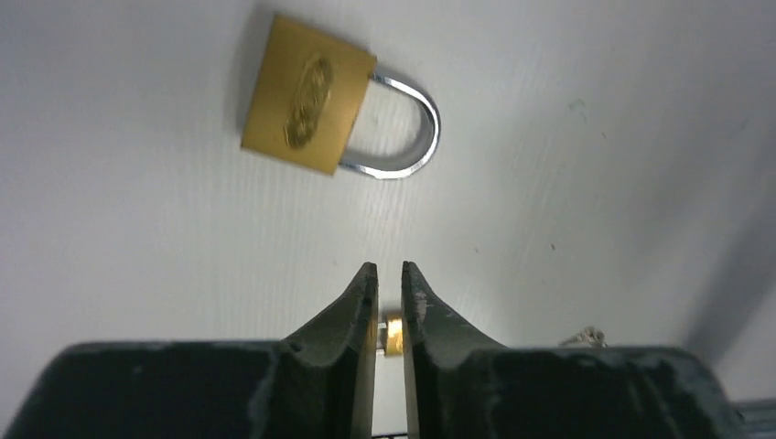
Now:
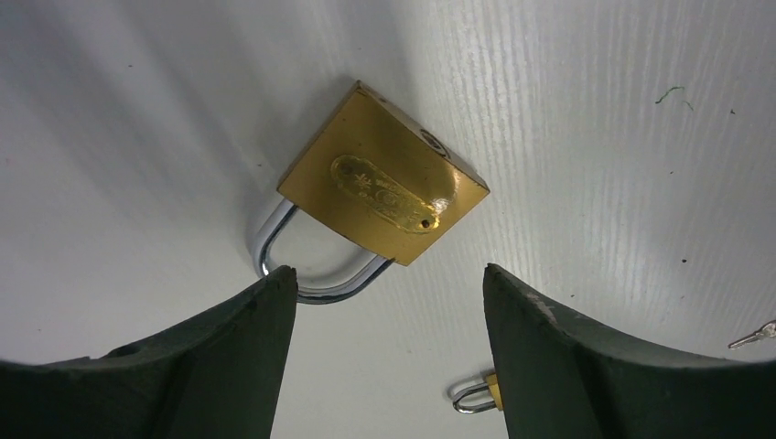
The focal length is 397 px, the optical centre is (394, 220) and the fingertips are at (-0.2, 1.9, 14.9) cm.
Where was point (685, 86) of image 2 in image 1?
[586, 103]
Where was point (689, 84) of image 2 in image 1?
[588, 103]
